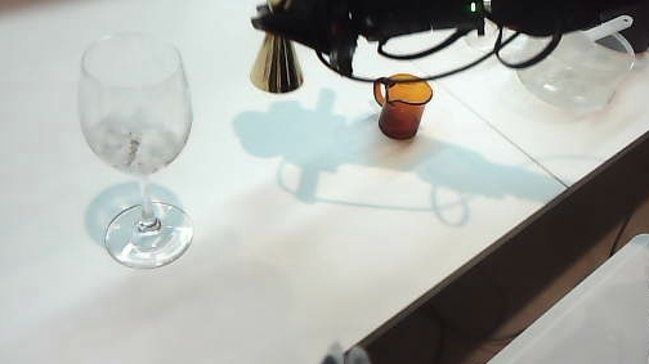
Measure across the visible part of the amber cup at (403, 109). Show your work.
Actual size ≈ 7.8 cm
Edges: (403, 73), (403, 138)
Size in pixels = 138 - 73 = 65 px
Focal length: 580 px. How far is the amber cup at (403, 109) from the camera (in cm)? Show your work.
Depth = focal length × actual size / size in pixels = 580 × 7.8 / 65 = 69.6 cm
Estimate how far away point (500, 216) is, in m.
0.661
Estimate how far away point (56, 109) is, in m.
0.632
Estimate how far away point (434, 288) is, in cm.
58.0
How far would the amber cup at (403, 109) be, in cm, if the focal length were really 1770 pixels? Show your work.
Depth = focal length × actual size / size in pixels = 1770 × 7.8 / 65 = 212.4 cm
